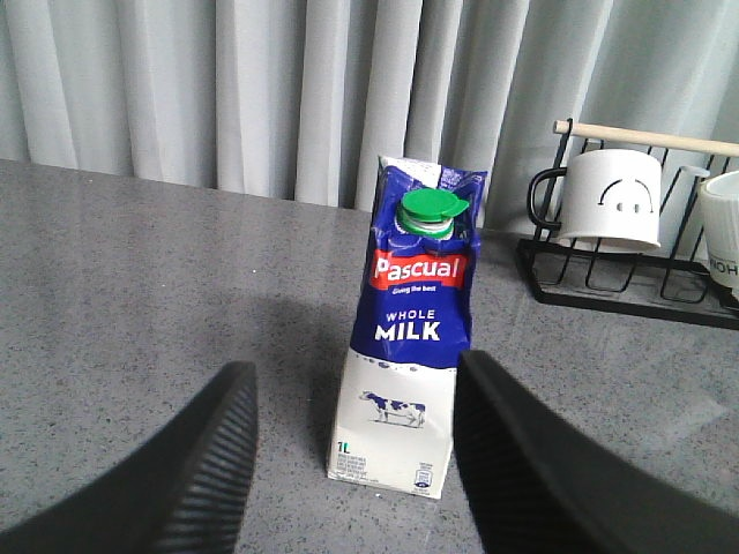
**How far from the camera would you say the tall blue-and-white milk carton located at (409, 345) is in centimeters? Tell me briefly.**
The tall blue-and-white milk carton located at (409, 345) sits about 31.0 cm away.

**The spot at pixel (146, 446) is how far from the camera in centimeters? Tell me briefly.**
Approximately 8.2 cm.

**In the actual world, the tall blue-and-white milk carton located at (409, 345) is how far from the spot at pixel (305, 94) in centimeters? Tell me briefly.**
Best guess: 47.5 cm.

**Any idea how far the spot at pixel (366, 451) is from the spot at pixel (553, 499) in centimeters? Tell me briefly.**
The distance is about 29.7 cm.

